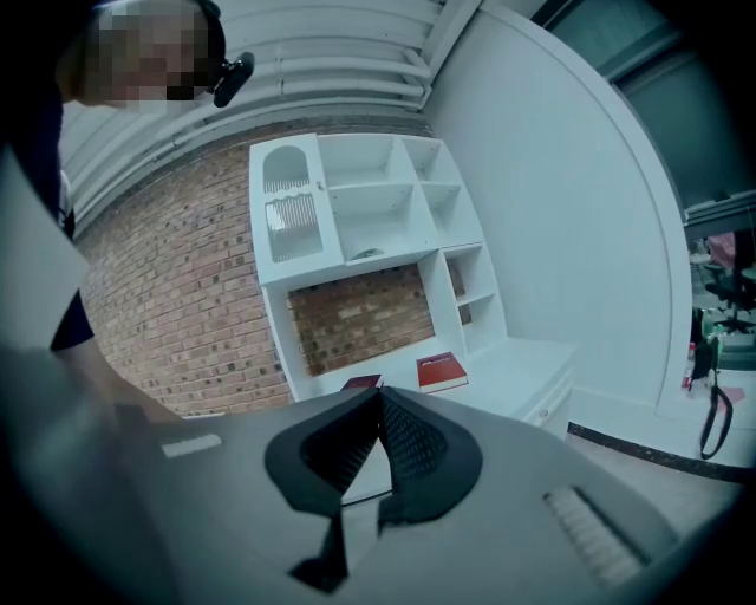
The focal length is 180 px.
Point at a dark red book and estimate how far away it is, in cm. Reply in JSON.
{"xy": [440, 372], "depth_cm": 61.6}
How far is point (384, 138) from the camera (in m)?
0.722
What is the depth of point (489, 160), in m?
0.819
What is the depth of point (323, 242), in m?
0.587
